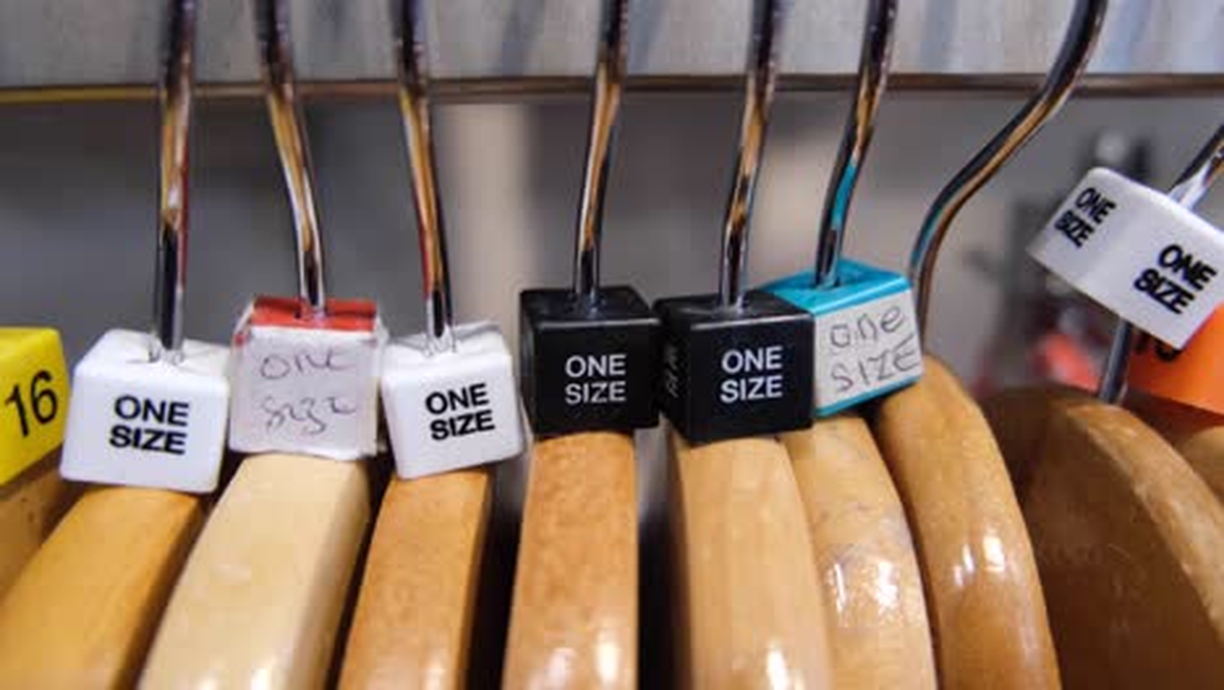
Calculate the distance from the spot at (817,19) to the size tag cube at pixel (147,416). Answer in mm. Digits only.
82

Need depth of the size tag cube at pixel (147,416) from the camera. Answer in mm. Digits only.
157

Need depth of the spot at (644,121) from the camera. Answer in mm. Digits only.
203

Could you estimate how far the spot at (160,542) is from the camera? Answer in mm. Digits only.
153

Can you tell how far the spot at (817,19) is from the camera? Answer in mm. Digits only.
172

